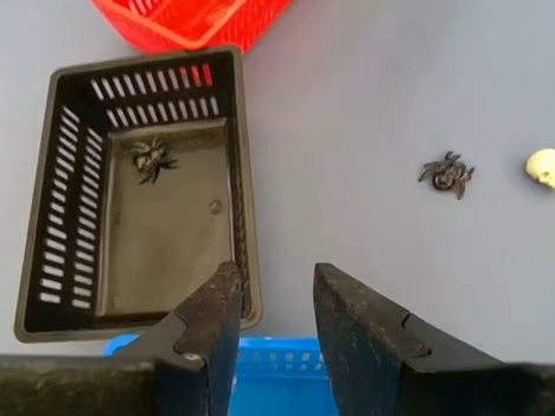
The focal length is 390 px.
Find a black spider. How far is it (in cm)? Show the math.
Position in the image: (452, 176)
Edges: (429, 163), (467, 181)
Size in the image = sqrt((467 - 429)^2 + (181 - 163)^2) = 42 px
Physical size ≈ 2.4 cm
Depth = focal length * physical size / size in the image = 390 * 2.4 / 42 = 22.3 cm
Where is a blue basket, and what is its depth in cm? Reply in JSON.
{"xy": [280, 390], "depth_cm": 20.0}
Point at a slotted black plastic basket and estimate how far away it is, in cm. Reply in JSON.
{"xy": [114, 98], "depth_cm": 24.1}
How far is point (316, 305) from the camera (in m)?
0.099
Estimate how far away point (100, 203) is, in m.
0.244
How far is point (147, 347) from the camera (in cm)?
6.1
